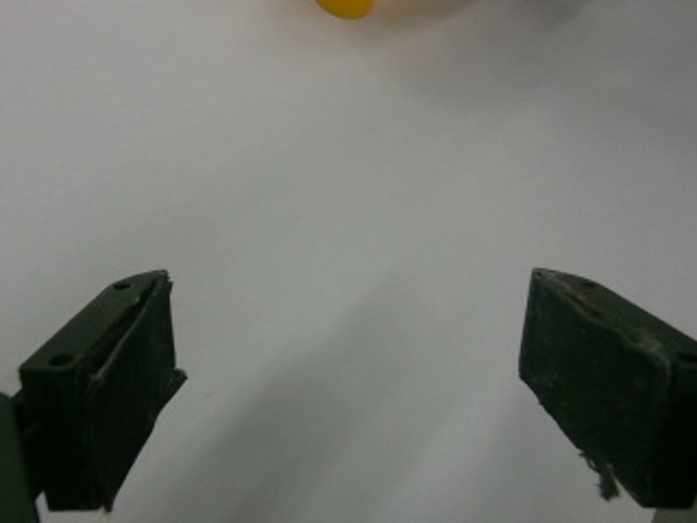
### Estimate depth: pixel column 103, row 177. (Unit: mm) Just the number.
167

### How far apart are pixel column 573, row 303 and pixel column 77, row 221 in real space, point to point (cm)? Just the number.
15.3

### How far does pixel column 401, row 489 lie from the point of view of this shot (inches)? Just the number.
5.2

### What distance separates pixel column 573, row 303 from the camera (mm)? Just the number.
85

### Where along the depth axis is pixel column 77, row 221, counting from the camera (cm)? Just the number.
15.7

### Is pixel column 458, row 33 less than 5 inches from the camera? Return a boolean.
False

